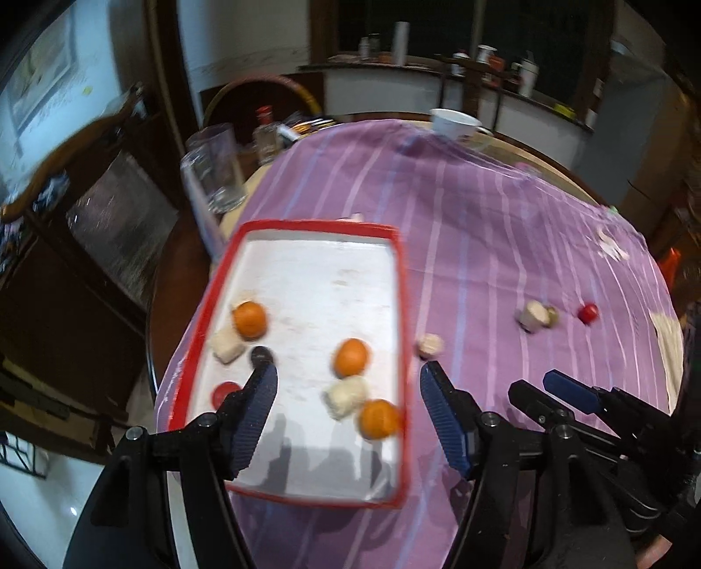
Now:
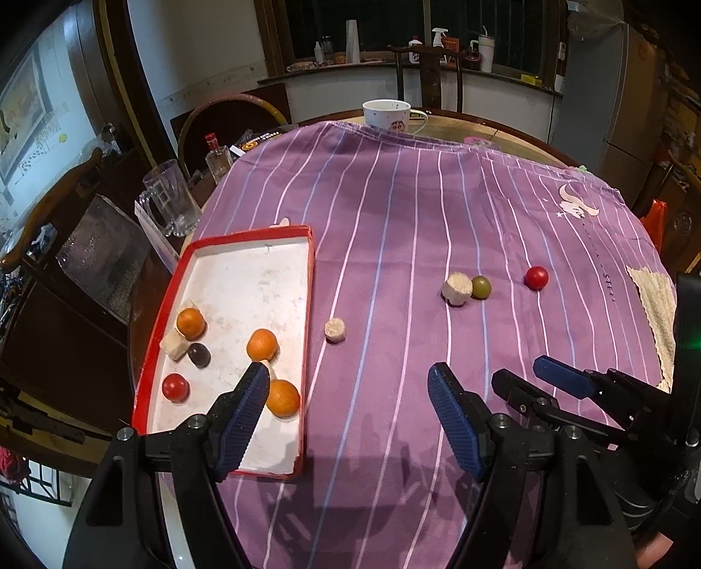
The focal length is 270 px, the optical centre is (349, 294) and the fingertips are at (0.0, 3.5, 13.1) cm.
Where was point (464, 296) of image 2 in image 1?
[540, 324]
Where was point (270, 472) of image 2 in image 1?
[365, 500]
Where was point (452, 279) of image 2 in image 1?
[533, 308]
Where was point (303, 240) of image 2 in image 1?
[384, 241]
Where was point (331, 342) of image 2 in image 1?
[423, 359]
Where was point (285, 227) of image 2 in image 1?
[364, 224]
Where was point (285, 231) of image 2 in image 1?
[364, 229]
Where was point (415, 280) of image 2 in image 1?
[494, 302]
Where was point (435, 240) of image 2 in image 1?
[507, 264]
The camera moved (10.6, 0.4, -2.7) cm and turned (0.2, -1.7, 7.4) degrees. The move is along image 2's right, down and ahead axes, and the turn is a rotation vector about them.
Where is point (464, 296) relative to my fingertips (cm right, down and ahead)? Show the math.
Match in image 1: (540, 324)
Lens distortion: too large to triangulate
Depth by eye ≈ 27.2 cm
Right of the camera ≈ 12.4 cm
Down from the camera ≈ 0.2 cm
From the fingertips = (right, down, depth) - fingertips = (12.4, 0.2, 27.2) - (0.0, 3.5, 13.1) = (12.4, -3.3, 14.1) cm
Between the fingers? no
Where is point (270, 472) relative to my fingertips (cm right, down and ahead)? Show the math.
Match in image 1: (365, 500)
Lens distortion: too large to triangulate
Depth by eye ≈ 20.4 cm
Right of the camera ≈ -7.3 cm
Down from the camera ≈ 16.5 cm
From the fingertips = (right, down, depth) - fingertips = (-7.3, 16.5, 20.4) - (0.0, 3.5, 13.1) = (-7.3, 13.0, 7.3) cm
Between the fingers? no
